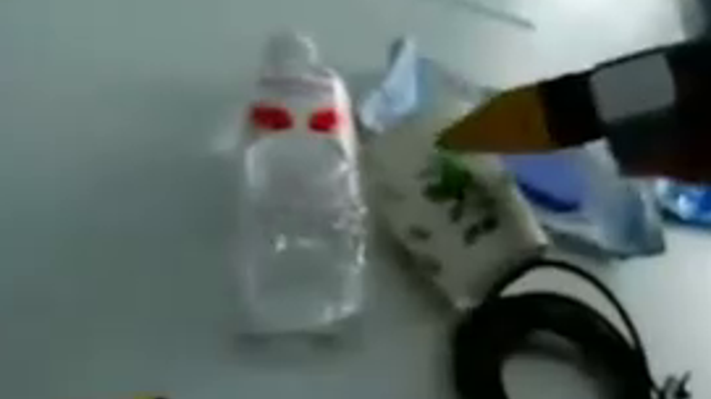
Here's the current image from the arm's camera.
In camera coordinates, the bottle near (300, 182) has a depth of 0.222 m.
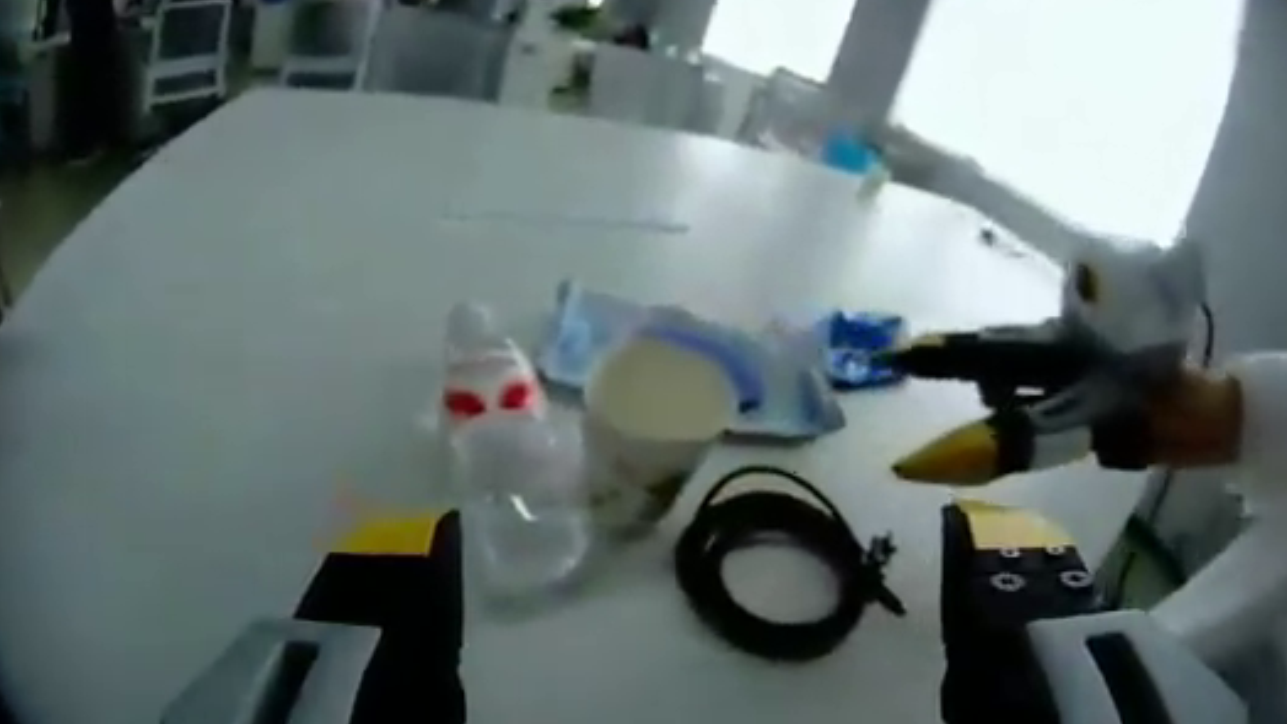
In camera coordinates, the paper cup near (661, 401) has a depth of 0.232 m.
